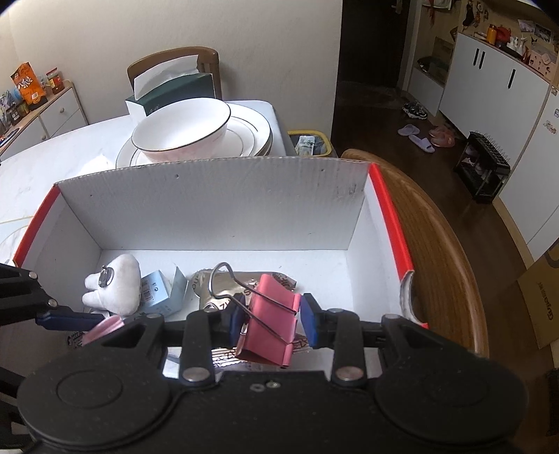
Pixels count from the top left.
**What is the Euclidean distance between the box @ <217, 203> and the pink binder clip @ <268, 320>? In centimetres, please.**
10.9

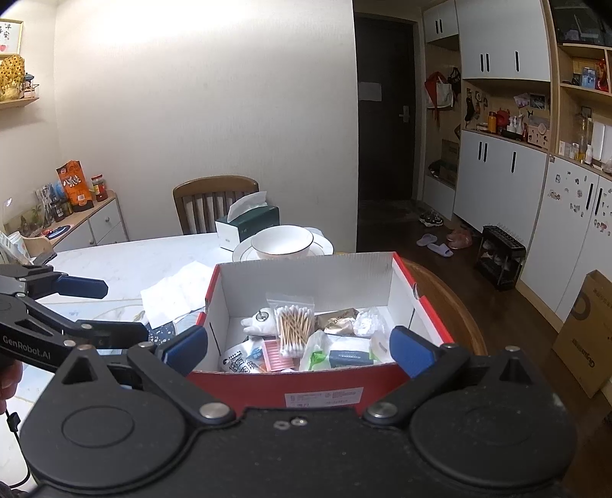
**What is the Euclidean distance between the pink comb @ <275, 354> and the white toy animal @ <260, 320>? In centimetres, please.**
5.3

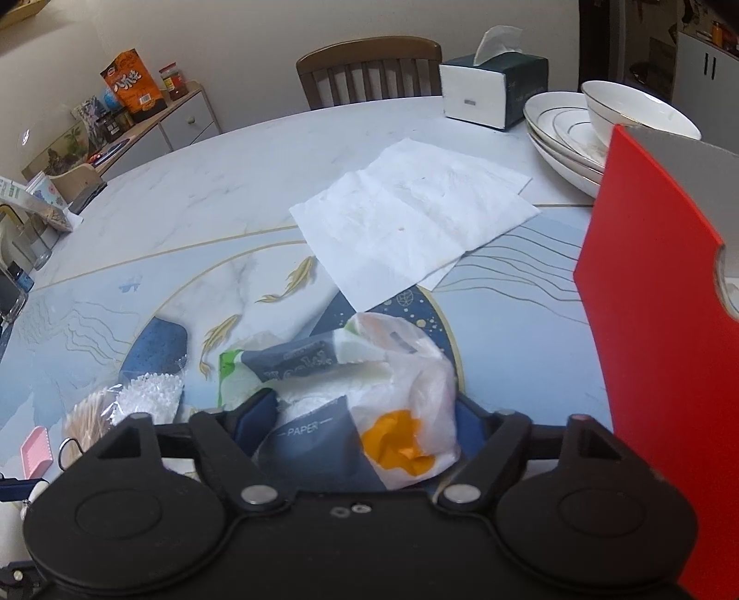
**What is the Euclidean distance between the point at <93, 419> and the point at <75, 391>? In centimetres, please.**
8.4

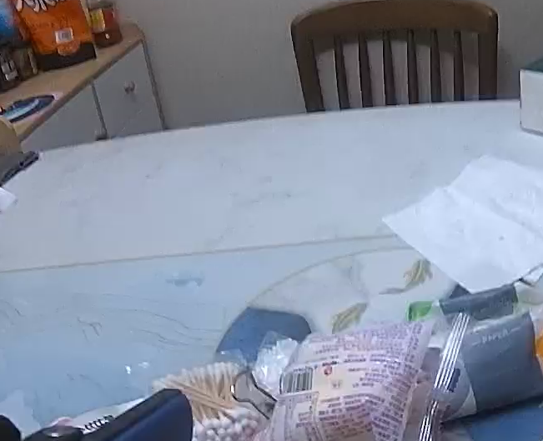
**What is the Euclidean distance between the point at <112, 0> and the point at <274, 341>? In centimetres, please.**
116.1

